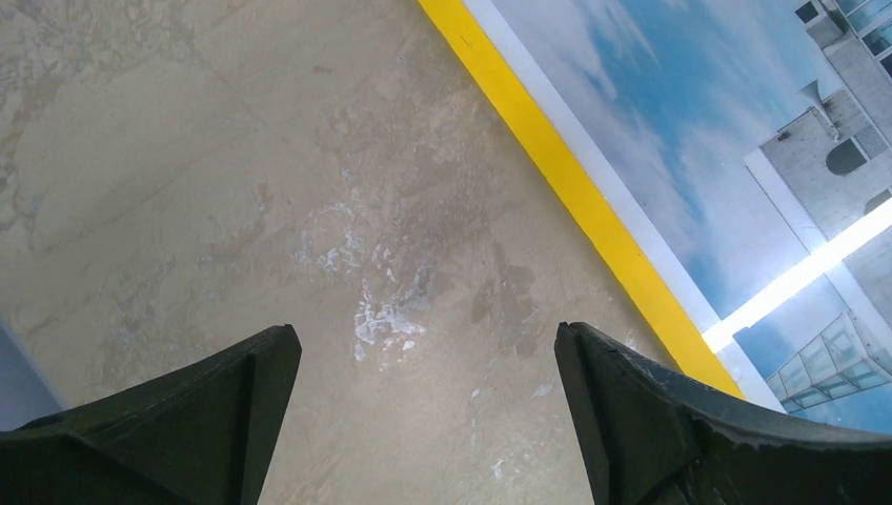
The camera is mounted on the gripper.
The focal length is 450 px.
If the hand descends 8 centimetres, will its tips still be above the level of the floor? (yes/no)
yes
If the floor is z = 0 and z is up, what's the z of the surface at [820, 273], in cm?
0.0
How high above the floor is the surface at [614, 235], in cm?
1.6
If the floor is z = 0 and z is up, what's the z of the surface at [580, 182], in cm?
1.7
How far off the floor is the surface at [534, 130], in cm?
1.5
